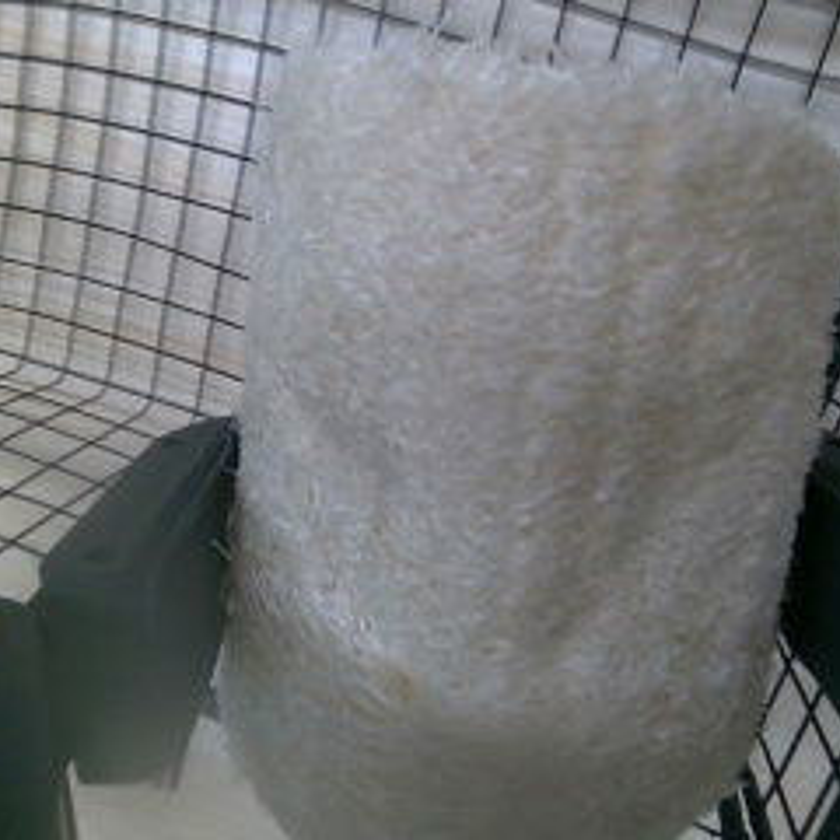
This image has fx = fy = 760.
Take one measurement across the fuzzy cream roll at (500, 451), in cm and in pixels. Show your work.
Real size ~ 5.5 cm
Edges: (244, 430), (802, 477)
Size in pixels = sqrt((802 - 244)**2 + (477 - 430)**2) = 560 px
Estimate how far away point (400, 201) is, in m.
0.061
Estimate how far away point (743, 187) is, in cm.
6.0
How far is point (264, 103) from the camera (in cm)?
17.6
